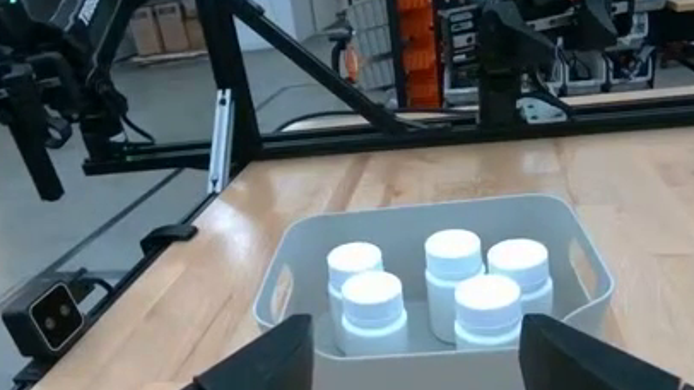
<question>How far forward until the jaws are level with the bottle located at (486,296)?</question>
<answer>Looks like 6.8 inches.</answer>
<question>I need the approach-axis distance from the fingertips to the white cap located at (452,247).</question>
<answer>It's 9.2 inches.</answer>
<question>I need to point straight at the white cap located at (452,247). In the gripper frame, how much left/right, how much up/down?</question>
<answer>Move 1.9 inches to the right and 2.8 inches down.</answer>
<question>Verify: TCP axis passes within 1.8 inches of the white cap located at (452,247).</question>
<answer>No.</answer>
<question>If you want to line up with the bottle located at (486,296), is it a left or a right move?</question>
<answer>Right, that's it.</answer>
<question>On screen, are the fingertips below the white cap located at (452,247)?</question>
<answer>Yes.</answer>
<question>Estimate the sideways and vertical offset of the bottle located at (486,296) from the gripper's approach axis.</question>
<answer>To center the bottle located at (486,296) on the tool axis, the gripper moves 2.2 inches to the right and 3.0 inches down.</answer>
